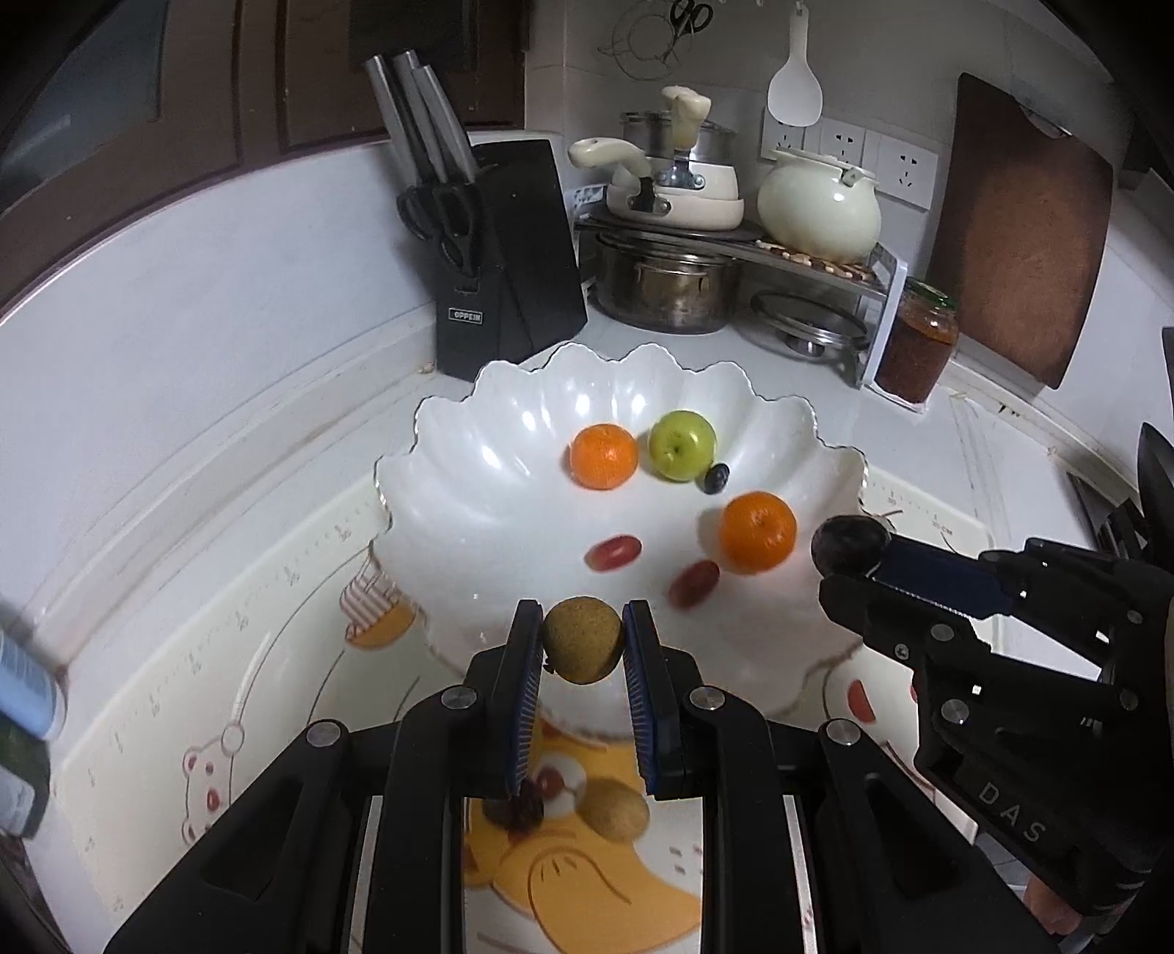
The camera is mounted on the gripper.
Suppose the tan round fruit @ (580, 630) and the cream kettle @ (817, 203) switched positions. On which side of the tan round fruit @ (580, 630) would the cream kettle then be, left or right?
Left.
Would swinging the camera right bring the cream kettle closer to the middle of the image?
Yes.
To make the tan round fruit @ (580, 630) as far from the camera as the green apple, which way would the tan round fruit @ (580, 630) need to move, away from the camera or toward the camera?
Away from the camera.
If pixel rows were numbered from the bottom of the photo upward, which of the green apple or the cream kettle would sit on a higher-numbered row?
The cream kettle.
